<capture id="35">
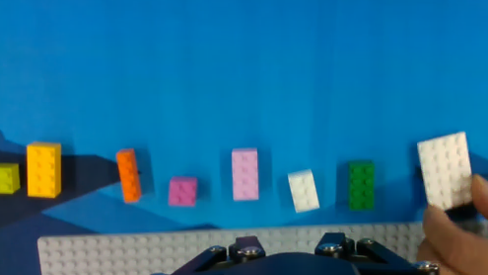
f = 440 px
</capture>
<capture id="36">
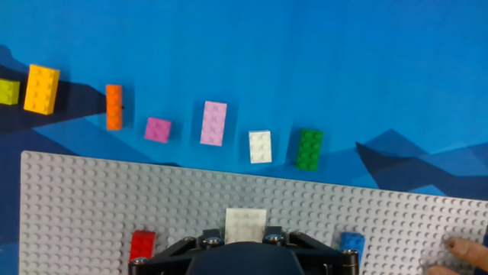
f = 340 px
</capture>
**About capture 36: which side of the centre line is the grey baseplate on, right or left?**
left

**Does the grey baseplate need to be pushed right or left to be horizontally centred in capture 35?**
right

